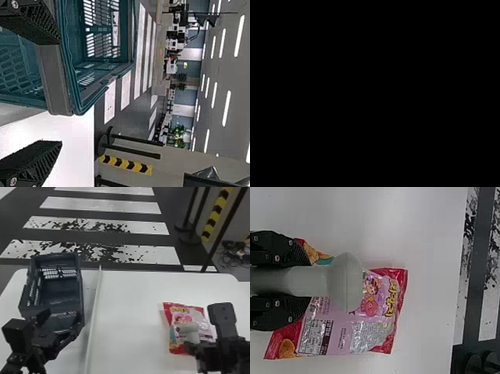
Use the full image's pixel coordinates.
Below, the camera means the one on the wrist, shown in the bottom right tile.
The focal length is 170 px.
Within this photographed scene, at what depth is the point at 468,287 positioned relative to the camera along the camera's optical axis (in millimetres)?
1906

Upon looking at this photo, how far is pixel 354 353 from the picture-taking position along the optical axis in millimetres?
271

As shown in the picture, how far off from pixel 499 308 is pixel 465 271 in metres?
0.943

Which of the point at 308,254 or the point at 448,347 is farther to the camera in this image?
the point at 448,347

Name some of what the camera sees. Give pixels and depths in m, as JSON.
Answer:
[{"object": "snack bag", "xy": [340, 336], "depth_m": 0.253}]

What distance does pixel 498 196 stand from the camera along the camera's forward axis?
2134mm

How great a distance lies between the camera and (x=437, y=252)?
1.525 ft

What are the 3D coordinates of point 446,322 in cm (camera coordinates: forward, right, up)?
(50.1, 20.5, -12.1)

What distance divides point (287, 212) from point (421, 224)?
0.305 meters

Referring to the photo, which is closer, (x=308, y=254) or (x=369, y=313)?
(x=308, y=254)

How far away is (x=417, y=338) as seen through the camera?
44.2 centimetres

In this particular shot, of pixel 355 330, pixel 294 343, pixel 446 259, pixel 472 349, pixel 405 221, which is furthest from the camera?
pixel 472 349

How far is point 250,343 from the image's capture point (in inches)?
9.69

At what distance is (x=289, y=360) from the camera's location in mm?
279

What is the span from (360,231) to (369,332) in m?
0.197

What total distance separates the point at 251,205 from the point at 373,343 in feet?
0.956

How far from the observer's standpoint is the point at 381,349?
0.346 metres

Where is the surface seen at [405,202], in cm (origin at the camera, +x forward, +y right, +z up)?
(39.7, 7.1, 18.2)
